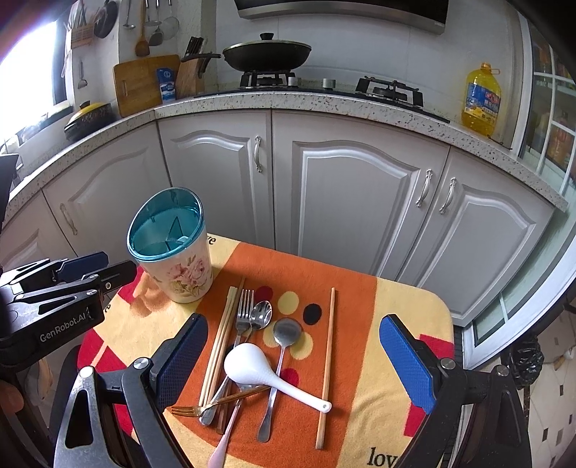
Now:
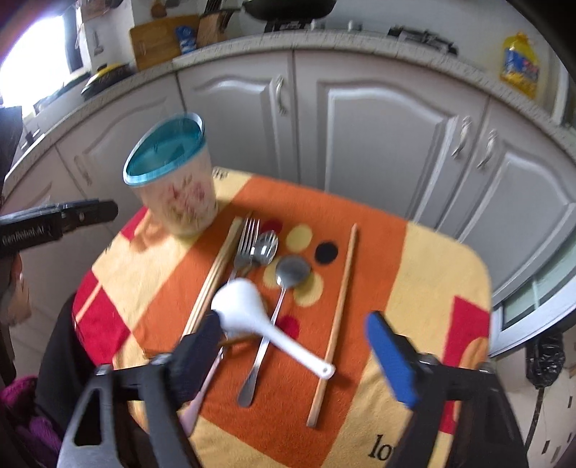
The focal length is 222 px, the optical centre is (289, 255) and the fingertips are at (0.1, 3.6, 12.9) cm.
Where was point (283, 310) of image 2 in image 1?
[284, 365]
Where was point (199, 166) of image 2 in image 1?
[201, 245]
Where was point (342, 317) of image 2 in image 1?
[331, 365]
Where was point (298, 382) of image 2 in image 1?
[304, 417]
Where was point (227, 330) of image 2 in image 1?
[241, 385]
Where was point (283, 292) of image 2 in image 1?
[283, 351]
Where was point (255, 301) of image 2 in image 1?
[260, 359]
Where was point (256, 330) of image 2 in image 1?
[265, 382]
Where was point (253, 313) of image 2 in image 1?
[261, 369]
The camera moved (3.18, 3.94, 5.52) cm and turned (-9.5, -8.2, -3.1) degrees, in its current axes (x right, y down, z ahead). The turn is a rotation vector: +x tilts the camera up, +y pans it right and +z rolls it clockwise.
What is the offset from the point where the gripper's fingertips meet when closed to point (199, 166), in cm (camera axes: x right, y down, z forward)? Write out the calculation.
Same point in image 1: (201, 245)
Lens distortion: too large to triangulate
Estimated depth ≈ 23.4 cm
Right of the camera ≈ -10.7 cm
Down from the camera ≈ -10.6 cm
Offset = (right, down, depth) - fingertips = (-10.7, -10.6, 23.4) - (0.1, 3.6, 12.9) = (-10.8, -14.2, 10.5) cm
Between the fingers? no
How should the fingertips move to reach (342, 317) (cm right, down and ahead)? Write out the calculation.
Same point in image 1: (331, 365)
Lens distortion: too large to triangulate
Estimated depth ≈ 21.8 cm
Right of the camera ≈ 5.4 cm
Down from the camera ≈ 6.3 cm
Offset = (right, down, depth) - fingertips = (5.4, 6.3, 21.8) - (0.1, 3.6, 12.9) = (5.3, 2.7, 8.9) cm
Between the fingers? no
